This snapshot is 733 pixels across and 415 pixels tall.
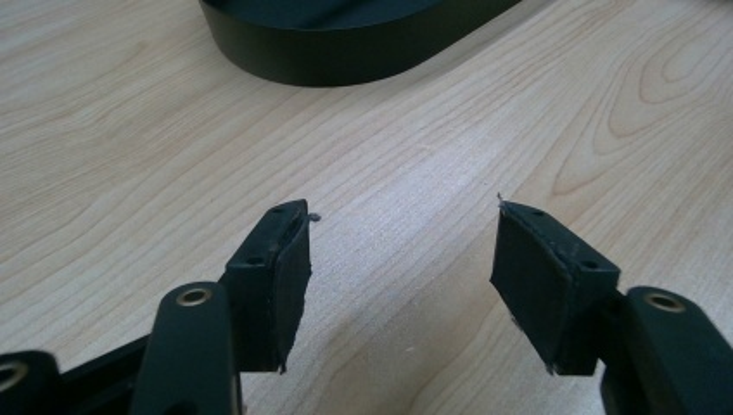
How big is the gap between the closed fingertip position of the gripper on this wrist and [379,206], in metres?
0.04

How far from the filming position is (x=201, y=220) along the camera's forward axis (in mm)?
149

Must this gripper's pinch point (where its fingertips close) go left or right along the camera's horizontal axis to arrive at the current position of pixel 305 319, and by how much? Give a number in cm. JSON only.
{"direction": "left", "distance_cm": 3.0}

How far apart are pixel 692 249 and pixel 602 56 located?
0.11 meters

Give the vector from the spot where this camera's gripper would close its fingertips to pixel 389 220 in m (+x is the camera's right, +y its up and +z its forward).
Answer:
(-0.001, 0.003, 0.032)

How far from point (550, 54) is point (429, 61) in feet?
0.21

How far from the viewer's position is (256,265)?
0.230 feet

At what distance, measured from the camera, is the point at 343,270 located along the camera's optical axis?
13.5 centimetres

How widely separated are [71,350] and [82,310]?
14 millimetres

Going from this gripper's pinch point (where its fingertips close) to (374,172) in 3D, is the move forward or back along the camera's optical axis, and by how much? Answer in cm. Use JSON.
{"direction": "forward", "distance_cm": 4.5}

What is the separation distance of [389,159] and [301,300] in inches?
3.41

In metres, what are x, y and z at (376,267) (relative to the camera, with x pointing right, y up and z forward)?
(0.003, -0.021, 0.135)

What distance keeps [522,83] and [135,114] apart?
191 mm

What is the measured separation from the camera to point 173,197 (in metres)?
0.15

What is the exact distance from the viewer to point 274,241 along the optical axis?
0.08 m

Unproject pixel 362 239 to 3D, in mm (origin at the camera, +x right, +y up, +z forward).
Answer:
(-2, -12, 141)

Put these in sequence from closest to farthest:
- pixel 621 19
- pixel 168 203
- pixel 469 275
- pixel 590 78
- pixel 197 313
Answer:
pixel 197 313
pixel 469 275
pixel 168 203
pixel 590 78
pixel 621 19

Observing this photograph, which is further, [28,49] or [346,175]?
[28,49]

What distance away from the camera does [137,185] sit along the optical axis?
0.524 feet

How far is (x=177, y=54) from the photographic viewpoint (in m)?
0.21

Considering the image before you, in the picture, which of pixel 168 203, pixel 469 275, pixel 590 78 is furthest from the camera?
pixel 590 78

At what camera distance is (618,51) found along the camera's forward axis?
193mm

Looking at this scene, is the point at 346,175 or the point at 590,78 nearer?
the point at 346,175

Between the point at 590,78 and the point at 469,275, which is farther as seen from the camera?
the point at 590,78

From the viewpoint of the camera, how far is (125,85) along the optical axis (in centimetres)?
19.6

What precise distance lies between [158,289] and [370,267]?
3.02 inches

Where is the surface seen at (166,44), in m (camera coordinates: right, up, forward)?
(-0.116, 0.095, 0.215)
